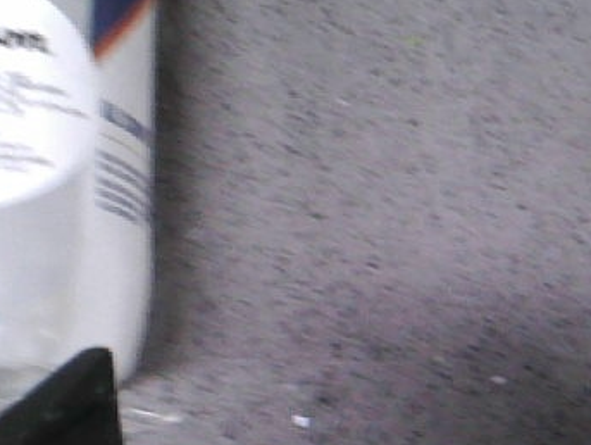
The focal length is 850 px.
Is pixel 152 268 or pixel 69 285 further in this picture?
pixel 152 268

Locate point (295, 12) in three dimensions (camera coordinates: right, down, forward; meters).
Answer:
(0.000, -0.081, 0.325)

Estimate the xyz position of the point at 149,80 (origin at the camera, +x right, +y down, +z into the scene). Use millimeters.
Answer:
(-47, -45, 273)

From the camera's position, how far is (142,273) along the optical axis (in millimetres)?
252

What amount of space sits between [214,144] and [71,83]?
0.073 meters

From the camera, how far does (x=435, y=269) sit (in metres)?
0.286

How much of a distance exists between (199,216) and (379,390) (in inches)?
3.38

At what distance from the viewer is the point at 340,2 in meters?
0.326

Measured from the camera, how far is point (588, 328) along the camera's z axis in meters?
0.276

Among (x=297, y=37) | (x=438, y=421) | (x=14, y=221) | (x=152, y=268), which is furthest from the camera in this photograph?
(x=297, y=37)

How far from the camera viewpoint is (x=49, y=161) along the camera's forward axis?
0.234 m

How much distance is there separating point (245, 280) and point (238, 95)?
0.071m

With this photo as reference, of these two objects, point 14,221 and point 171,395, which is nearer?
point 14,221

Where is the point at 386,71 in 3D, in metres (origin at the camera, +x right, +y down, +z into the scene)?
(0.034, -0.057, 0.314)

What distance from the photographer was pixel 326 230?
0.963ft

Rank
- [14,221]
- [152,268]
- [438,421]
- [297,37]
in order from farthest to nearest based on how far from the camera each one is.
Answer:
[297,37] → [152,268] → [438,421] → [14,221]

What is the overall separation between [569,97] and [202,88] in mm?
136

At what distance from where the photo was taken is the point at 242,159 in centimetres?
30.5

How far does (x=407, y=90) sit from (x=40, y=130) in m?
0.135

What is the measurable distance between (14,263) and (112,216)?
30 millimetres

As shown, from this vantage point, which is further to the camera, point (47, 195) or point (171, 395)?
point (171, 395)

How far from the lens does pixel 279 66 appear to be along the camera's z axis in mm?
317

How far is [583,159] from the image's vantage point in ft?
0.973
